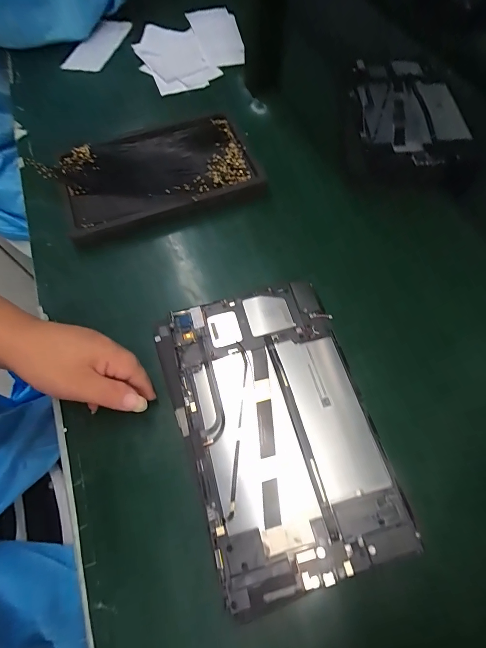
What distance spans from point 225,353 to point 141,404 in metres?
0.087

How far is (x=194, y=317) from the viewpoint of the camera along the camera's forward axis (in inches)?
12.75

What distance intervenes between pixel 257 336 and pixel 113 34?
67.4cm

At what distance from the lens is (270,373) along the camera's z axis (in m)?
0.303

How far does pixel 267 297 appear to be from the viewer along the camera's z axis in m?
0.335

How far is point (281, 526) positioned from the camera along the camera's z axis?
0.254 metres

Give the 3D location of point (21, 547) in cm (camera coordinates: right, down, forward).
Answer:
(-16.5, 16.6, 24.7)

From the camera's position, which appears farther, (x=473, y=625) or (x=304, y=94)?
(x=304, y=94)

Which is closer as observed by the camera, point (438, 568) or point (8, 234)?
point (438, 568)

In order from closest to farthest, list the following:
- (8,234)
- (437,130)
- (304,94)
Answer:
(437,130) → (304,94) → (8,234)

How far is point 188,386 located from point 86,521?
0.139 metres

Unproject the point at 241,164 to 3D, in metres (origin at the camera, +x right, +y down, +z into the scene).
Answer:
(-0.003, -0.208, 0.429)

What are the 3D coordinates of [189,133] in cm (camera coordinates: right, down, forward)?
(-7.5, -26.8, 46.2)

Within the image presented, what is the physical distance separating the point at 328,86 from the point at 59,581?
66.9cm

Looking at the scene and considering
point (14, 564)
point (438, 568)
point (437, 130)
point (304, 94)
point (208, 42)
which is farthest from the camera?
point (208, 42)

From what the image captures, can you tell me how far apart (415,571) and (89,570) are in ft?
0.856

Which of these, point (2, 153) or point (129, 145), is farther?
point (2, 153)

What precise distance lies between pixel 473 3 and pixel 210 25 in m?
0.477

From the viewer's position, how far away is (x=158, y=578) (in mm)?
272

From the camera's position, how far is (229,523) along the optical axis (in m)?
0.256

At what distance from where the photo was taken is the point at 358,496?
26.0 centimetres

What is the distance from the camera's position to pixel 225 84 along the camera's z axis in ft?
1.803

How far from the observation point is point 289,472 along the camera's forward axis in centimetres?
26.7
